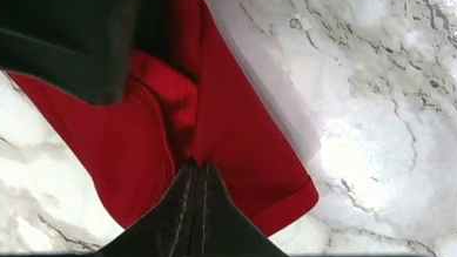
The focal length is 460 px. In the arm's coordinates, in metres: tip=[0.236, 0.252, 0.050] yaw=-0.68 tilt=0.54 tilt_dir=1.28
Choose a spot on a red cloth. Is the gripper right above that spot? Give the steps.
Red cloth: at (190, 106)
Where the gripper would land: (223, 132)
Error right in the picture ≈ -0.006 m
Error up in the picture ≈ 0.020 m
Picture right, in the arm's axes = (cos(yaw), sin(yaw)) = (cos(-0.68), sin(-0.68)) = (0.778, -0.629)
Picture up, in the arm's axes = (-sin(yaw), cos(yaw)) = (0.629, 0.778)
Move = error right * picture right + error up * picture up = -0.006 * (0.778, -0.629) + 0.020 * (0.629, 0.778) = (0.008, 0.019) m
New position = tip + move = (0.236, 0.252) + (0.008, 0.019) = (0.244, 0.271) m
Length of the move = sqrt(0.008^2 + 0.019^2) = 0.021 m
Lined up (within 0.02 m)? 0.021 >= 0.02, so no
